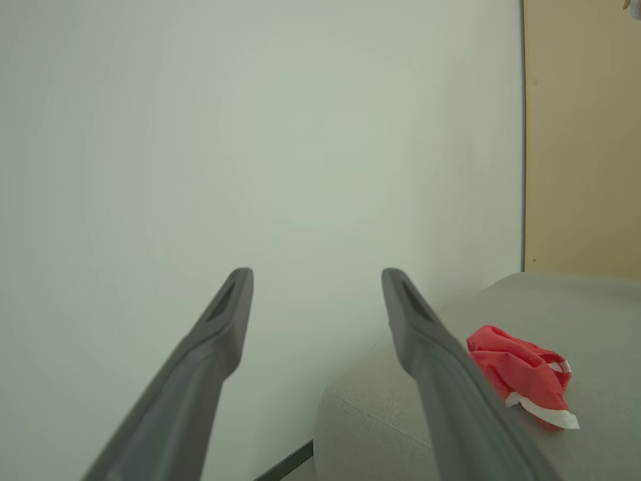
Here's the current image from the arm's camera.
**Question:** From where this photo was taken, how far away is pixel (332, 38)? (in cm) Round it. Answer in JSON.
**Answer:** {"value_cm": 86}

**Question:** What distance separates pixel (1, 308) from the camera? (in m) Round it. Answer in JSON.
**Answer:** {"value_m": 0.50}

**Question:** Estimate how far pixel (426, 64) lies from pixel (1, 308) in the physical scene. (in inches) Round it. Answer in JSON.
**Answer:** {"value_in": 51}

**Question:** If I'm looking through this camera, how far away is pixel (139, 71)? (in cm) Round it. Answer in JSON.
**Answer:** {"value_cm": 61}

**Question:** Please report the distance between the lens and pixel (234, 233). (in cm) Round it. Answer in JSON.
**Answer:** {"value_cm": 74}

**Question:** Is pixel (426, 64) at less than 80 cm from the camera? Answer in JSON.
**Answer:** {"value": false}

